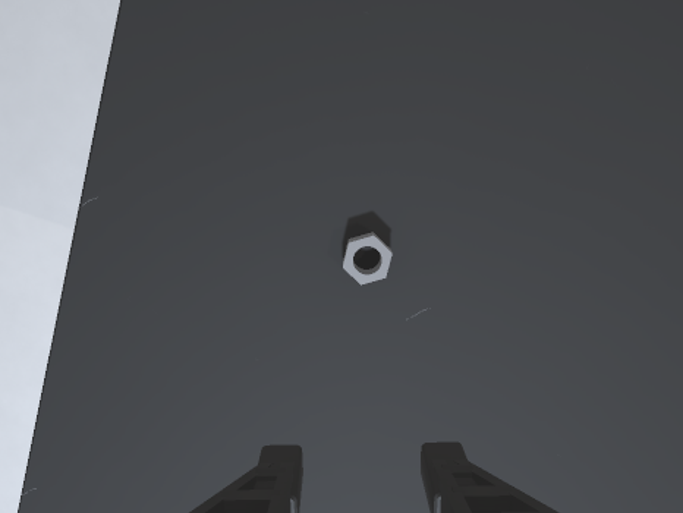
| the nut @ (x=374, y=271) depth estimate (centimeters) | 31.5 |
| camera depth of pixel (x=635, y=484) (centimeters) | 35.1 |
| camera-to-pixel (x=575, y=200) distance (centimeters) | 31.7 |
| range the nut @ (x=374, y=271) to pixel (x=575, y=200) (centimeters) | 12.2 |
| real distance pixel (x=301, y=37) to pixel (x=635, y=484) (centimeters) | 34.9 |
| camera-to-pixel (x=444, y=315) distance (centimeters) | 33.1 |
